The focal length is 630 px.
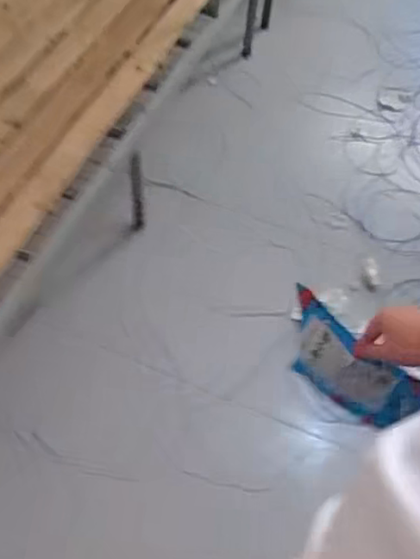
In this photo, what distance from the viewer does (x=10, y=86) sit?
183.4cm

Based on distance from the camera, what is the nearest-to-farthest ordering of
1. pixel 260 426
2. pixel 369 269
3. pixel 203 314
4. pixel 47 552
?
pixel 47 552 < pixel 260 426 < pixel 203 314 < pixel 369 269

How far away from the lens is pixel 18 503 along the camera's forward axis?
4.728ft

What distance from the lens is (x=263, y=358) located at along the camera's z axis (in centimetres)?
180.8

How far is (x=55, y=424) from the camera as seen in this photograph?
154.5 centimetres

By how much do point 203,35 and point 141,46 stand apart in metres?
0.349

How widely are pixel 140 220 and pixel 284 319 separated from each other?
1.763 feet

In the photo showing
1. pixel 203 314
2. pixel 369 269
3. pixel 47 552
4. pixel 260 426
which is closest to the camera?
pixel 47 552

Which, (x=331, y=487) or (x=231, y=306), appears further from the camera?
(x=231, y=306)

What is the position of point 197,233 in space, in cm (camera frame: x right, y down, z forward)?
(-4.1, -14.6, 200.1)

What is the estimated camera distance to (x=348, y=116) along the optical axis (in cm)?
244.7

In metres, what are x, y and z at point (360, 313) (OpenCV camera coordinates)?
(0.453, 0.103, 1.895)

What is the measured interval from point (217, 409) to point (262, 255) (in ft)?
1.756

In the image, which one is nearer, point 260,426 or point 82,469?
point 82,469

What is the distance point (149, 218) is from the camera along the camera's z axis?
6.468 ft

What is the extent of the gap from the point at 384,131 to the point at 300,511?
1.560 meters

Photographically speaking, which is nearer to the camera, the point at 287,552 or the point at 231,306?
the point at 287,552

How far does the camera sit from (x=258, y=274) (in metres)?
1.970

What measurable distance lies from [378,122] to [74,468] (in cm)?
176.4

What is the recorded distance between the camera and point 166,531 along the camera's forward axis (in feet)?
4.836

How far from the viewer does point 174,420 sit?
1664 millimetres

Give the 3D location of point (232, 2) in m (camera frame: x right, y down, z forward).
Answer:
(0.086, -1.068, 2.355)

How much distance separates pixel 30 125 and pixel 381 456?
127.0 centimetres
